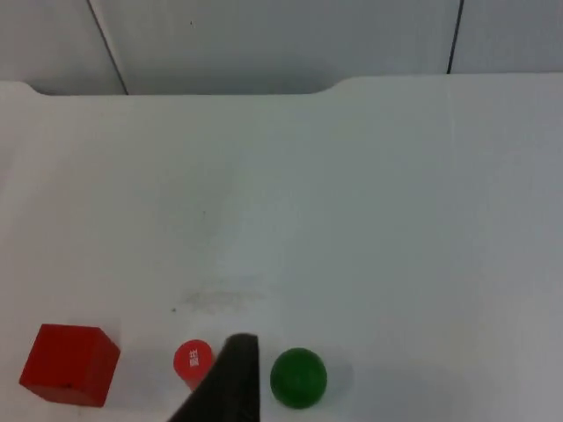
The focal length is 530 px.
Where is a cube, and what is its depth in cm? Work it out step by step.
Location: (69, 363)
Opposite edges: (31, 351), (112, 376)
Size in pixels = √((112 − 31)² + (376 − 351)²) = 85 px
Actual size ≈ 6.6 cm
Distance = focal length × actual size ÷ size in pixels = 530 × 6.6 ÷ 85 = 41.2 cm
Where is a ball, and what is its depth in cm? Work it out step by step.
Location: (299, 378)
Opposite edges: (270, 378), (327, 378)
Size in pixels = 327 − 270 = 57 px
Actual size ≈ 4.3 cm
Distance = focal length × actual size ÷ size in pixels = 530 × 4.3 ÷ 57 = 40.0 cm
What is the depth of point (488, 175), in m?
0.532
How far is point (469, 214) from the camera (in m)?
0.507
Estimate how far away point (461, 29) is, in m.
0.577
